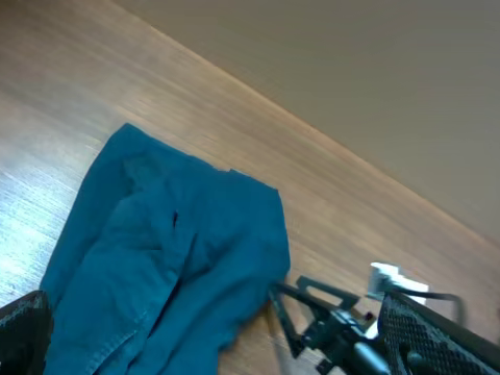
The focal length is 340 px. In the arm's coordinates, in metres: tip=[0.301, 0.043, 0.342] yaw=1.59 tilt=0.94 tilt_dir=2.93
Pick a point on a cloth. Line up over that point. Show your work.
Cloth: pixel (170, 258)
Going straight down, the gripper lands at: (125, 340)
Error right in the picture ≈ 0.046 m
Error up in the picture ≈ 0.099 m
Picture right, in the arm's axes = (cos(yaw), sin(yaw)) = (cos(1.59), sin(1.59)) = (-0.019, 1.000)
Picture up, in the arm's axes = (-sin(yaw), cos(yaw)) = (-1.000, -0.019)
Move = error right × picture right + error up × picture up = 0.046 × (-0.019, 1.000) + 0.099 × (-1.000, -0.019) = (-0.100, 0.044) m
Target = tip + move = (0.301, 0.043) + (-0.100, 0.044) = (0.201, 0.087) m
Distance to move = √((-0.100)² + 0.044²) = 0.109 m
Lined up already (within 0.02 m)? 0.109 ≥ 0.02, so no
